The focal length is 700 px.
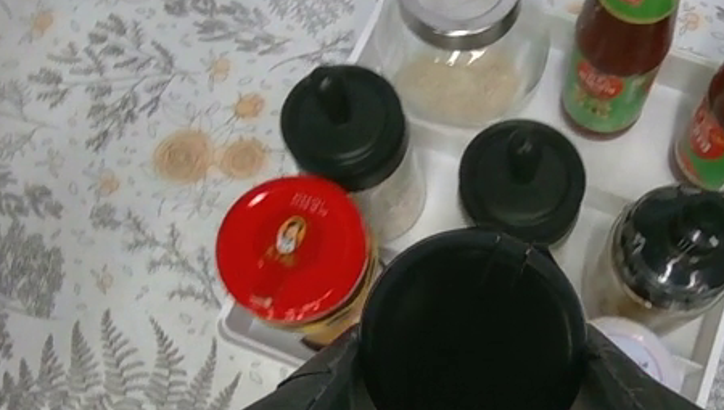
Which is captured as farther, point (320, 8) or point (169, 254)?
point (320, 8)

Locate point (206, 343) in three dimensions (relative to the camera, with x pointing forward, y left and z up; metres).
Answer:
(0.443, 0.093, -0.086)

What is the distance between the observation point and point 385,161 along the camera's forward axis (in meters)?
0.350

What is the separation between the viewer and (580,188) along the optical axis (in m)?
0.321

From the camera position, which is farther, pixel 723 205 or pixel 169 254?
pixel 169 254

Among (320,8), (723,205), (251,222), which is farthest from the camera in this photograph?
(320,8)

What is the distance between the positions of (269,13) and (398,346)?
1.429 ft

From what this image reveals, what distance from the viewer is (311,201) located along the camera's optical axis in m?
0.311

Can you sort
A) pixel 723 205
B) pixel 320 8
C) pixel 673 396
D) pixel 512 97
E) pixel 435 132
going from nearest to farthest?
pixel 673 396, pixel 723 205, pixel 512 97, pixel 435 132, pixel 320 8

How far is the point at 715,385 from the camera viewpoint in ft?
1.245

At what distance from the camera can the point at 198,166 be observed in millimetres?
487

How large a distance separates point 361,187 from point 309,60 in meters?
0.172

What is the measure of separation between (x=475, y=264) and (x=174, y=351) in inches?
14.17

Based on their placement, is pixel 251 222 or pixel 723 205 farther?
pixel 251 222

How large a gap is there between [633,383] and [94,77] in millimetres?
494

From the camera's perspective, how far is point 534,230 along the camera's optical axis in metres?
0.320

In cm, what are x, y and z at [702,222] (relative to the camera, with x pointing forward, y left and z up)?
(27.2, -14.2, -0.7)

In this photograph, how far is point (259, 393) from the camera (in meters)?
0.427

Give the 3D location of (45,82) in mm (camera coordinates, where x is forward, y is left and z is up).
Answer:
(529, 215, 83)

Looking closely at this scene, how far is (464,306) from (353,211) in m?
0.189

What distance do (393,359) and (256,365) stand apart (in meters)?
0.327

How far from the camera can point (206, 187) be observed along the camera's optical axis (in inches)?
18.90

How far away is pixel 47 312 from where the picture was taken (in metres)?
0.468
